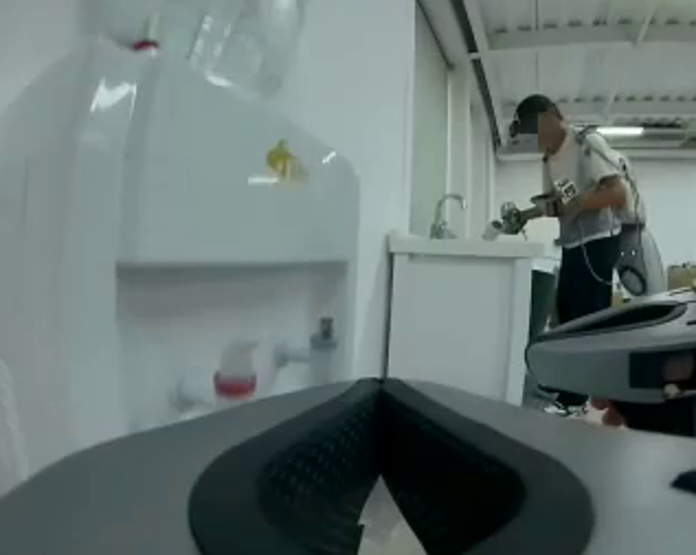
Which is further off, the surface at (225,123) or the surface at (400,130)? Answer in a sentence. For the surface at (225,123) versus the surface at (400,130), the deeper object is the surface at (400,130).
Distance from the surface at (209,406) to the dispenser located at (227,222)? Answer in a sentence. As the crow flies, the dispenser located at (227,222) to the surface at (209,406) is 11.8 centimetres.
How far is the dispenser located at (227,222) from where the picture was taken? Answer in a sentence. By my estimate, the dispenser located at (227,222) is 18.7 centimetres from the camera.
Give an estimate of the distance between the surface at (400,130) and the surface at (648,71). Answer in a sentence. Going straight from the surface at (400,130) to the surface at (648,71) covers 388.2 centimetres.
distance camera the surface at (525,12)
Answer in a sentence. The picture puts the surface at (525,12) at a depth of 210.8 centimetres.
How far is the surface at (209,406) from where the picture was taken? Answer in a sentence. The surface at (209,406) lies at roughly 20.6 centimetres from the camera.
